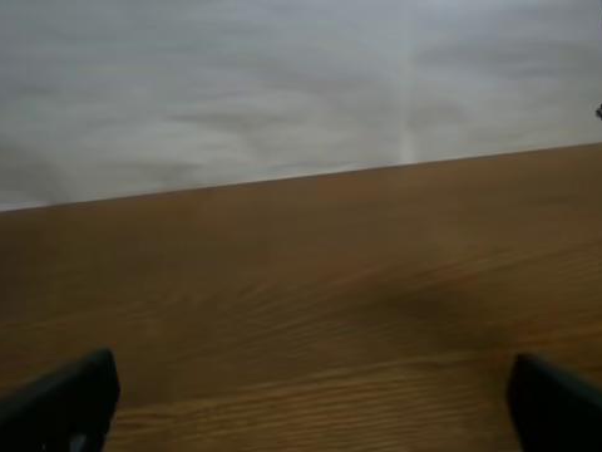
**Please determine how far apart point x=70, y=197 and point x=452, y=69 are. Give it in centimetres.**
60.4

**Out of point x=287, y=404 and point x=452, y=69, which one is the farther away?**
point x=452, y=69

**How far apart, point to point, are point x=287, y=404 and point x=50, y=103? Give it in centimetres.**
51.4

